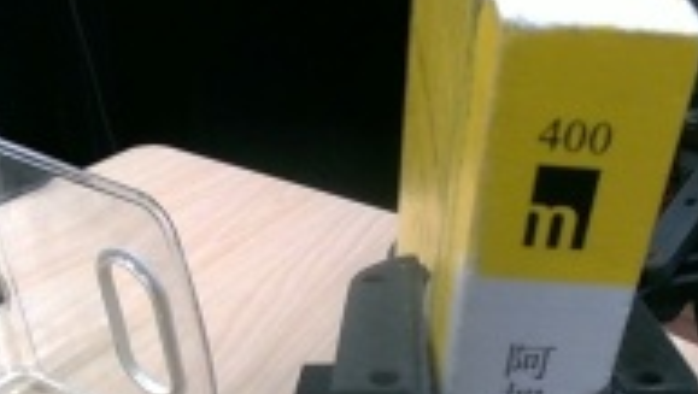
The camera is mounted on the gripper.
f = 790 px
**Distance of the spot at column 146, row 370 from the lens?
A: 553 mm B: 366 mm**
B: 366 mm

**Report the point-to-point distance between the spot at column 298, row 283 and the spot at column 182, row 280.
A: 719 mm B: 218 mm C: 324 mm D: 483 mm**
B: 218 mm

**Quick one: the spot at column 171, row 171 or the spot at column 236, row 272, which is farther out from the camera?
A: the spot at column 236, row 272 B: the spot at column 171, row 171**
B: the spot at column 171, row 171

